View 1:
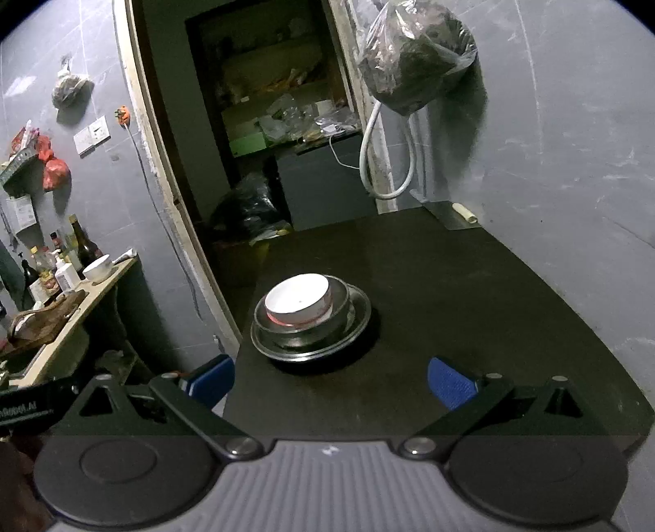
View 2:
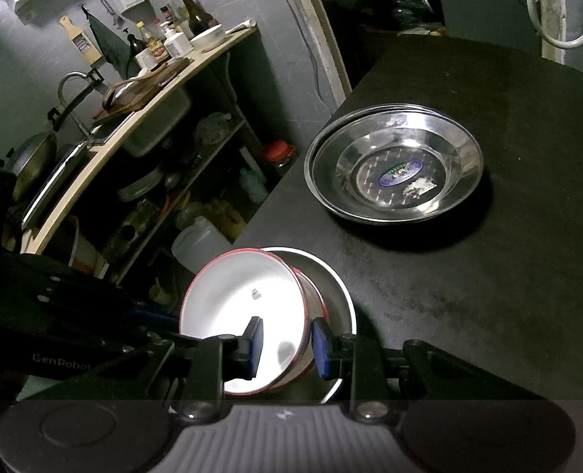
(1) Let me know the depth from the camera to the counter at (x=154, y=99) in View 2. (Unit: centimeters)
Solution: 74.9 centimetres
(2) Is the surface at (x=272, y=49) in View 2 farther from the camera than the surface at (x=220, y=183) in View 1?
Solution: no
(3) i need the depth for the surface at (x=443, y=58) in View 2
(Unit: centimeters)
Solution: 39.0 centimetres
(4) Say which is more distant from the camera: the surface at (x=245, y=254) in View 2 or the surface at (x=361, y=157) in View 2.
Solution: the surface at (x=361, y=157) in View 2
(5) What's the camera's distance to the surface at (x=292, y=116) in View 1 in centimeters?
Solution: 191.9 centimetres
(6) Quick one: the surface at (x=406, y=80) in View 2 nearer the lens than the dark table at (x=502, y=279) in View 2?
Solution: no
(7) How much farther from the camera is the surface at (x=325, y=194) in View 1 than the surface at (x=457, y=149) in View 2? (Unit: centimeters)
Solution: 110.4 centimetres
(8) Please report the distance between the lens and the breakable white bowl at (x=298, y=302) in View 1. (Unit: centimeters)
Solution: 36.7 centimetres
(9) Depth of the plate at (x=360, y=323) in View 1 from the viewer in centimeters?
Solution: 37.0 centimetres
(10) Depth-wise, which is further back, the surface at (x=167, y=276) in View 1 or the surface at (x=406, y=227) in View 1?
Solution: the surface at (x=167, y=276) in View 1
